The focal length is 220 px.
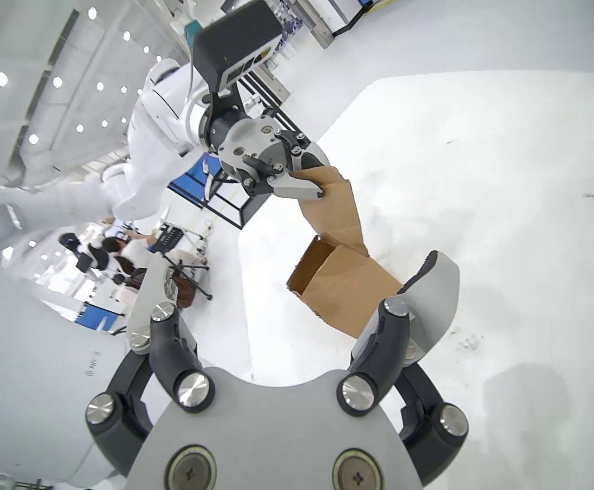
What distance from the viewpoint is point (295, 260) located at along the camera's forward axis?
46.2cm

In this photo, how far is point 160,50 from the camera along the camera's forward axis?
428.8 centimetres

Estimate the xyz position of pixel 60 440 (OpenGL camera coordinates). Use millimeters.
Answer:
(-263, -240, -250)

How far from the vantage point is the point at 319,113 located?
2704 mm

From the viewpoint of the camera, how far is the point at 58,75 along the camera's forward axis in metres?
3.06

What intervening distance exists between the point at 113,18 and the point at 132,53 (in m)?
0.70

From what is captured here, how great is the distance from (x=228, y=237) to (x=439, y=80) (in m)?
2.90

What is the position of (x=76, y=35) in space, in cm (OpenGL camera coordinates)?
(-286.4, 298.3, -289.5)

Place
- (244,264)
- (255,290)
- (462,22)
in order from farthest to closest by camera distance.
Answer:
(462,22), (244,264), (255,290)

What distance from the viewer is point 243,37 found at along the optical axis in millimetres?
155

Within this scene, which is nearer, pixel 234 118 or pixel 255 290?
pixel 234 118

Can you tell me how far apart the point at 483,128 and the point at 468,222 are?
5.72 inches

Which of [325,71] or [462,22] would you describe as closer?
[462,22]

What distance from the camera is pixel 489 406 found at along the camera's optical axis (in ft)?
0.51

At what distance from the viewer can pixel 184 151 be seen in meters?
0.34

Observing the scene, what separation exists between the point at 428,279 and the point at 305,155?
0.632 feet

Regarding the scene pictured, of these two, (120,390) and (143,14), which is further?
(143,14)

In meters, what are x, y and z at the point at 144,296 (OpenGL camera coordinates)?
(-0.057, -0.023, -0.095)

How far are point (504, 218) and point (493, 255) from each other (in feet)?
0.14

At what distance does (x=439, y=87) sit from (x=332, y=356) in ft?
1.59

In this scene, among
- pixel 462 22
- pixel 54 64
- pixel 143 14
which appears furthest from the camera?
pixel 143 14

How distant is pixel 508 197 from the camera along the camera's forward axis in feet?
0.70

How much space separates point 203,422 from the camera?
5.4 cm
